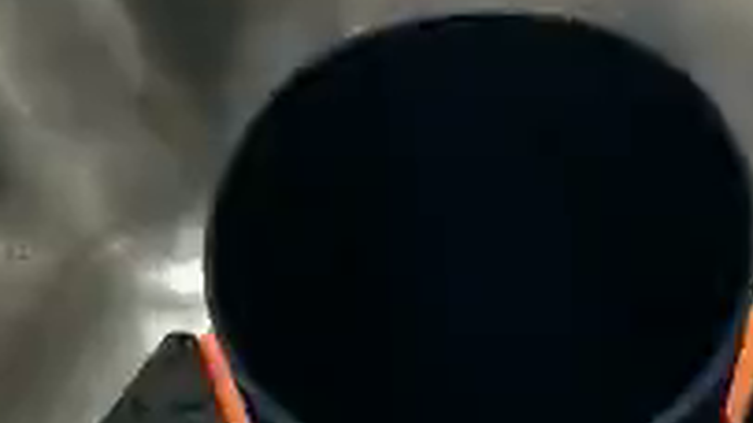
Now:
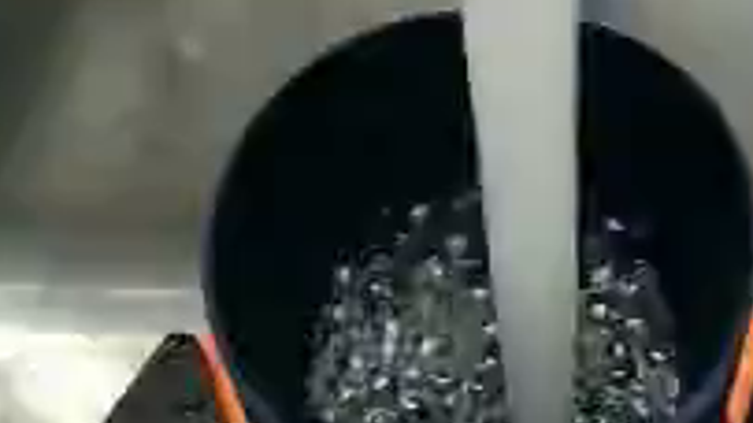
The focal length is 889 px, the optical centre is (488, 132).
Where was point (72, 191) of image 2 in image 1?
hidden
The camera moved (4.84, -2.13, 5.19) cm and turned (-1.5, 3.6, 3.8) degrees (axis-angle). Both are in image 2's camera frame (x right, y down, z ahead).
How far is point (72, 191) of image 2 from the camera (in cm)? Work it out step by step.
Same point in image 1: hidden, so can't triangulate
Estimated depth ≈ 36.7 cm
